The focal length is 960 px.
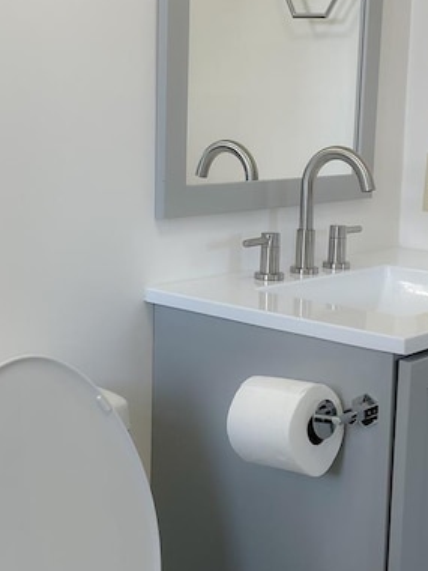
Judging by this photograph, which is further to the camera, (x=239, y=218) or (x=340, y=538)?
(x=239, y=218)

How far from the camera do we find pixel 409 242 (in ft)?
7.01

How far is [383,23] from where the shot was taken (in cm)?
200

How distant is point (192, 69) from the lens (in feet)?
5.25

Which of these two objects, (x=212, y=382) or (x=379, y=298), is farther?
(x=379, y=298)

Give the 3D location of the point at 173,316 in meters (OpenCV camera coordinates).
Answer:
(-0.07, 0.05, 1.57)

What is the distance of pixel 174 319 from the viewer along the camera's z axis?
1572mm

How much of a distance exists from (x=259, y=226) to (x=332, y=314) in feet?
1.32

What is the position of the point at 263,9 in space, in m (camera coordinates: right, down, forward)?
(0.09, -0.49, 1.72)

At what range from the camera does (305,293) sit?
170 cm

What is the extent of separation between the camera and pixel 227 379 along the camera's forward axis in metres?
1.50

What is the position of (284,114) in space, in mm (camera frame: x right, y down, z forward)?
(132, -319, 1800)

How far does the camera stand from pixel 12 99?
4.43ft

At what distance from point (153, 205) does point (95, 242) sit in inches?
5.4

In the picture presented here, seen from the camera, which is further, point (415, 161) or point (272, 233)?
point (415, 161)

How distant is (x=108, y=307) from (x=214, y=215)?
0.28 metres

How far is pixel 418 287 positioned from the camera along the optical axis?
1862mm

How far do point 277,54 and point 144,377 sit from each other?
642 mm

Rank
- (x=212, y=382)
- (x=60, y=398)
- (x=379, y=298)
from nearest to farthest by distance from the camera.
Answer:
(x=60, y=398) < (x=212, y=382) < (x=379, y=298)

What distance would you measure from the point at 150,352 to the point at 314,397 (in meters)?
0.40

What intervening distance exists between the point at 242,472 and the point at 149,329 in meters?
0.29

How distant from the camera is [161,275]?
1623 mm

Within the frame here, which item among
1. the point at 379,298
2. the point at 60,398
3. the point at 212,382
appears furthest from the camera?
the point at 379,298
